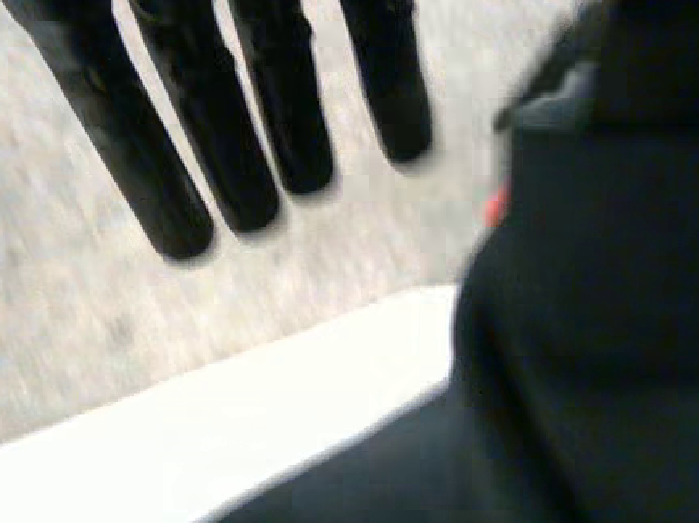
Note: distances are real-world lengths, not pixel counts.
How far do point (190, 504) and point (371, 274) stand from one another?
1.684 ft

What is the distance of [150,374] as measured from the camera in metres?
0.67

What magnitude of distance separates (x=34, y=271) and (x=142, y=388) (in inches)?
6.31

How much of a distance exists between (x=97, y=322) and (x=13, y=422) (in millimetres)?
117

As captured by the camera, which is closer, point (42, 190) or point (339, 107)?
point (42, 190)

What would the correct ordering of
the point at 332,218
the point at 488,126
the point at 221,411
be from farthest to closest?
1. the point at 488,126
2. the point at 332,218
3. the point at 221,411

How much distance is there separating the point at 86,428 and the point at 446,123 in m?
0.65

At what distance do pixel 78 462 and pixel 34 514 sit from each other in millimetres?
82

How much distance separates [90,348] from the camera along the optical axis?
633mm

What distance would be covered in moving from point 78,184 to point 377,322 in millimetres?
359

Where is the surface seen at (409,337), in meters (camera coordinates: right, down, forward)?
(0.063, 0.079, 0.654)

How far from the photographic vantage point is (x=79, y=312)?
62.8 centimetres

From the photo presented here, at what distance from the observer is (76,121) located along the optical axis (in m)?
0.63

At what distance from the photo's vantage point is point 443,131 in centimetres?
94.6

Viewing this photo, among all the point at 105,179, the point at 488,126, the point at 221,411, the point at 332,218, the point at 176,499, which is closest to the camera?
the point at 176,499

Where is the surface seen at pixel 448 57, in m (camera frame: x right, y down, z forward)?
(0.149, -0.307, 0.956)

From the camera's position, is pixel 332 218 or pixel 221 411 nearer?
pixel 221 411

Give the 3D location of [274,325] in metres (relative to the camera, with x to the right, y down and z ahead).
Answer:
(-0.089, 0.078, 0.762)

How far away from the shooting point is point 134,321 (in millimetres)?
659

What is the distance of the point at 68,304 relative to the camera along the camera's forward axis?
0.62 metres

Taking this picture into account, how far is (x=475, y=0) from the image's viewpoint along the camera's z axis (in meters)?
0.99

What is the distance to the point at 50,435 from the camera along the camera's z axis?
581 millimetres
